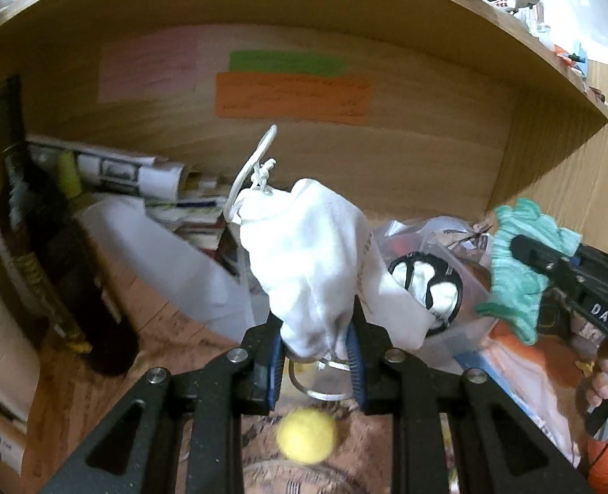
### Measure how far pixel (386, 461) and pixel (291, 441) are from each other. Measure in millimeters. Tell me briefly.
Pixel (386, 461) and pixel (291, 441) are 85 mm apart.

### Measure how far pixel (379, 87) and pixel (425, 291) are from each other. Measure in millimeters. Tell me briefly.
Pixel (379, 87) and pixel (425, 291) are 279 mm apart.

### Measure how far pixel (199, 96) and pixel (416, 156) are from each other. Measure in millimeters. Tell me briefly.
Pixel (199, 96) and pixel (416, 156) are 335 mm apart.

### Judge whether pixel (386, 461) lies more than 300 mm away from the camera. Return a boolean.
False

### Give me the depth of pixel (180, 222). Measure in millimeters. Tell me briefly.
The depth of pixel (180, 222) is 252 mm.

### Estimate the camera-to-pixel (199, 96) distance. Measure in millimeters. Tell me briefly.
From where the picture was taken, pixel (199, 96) is about 288 mm away.

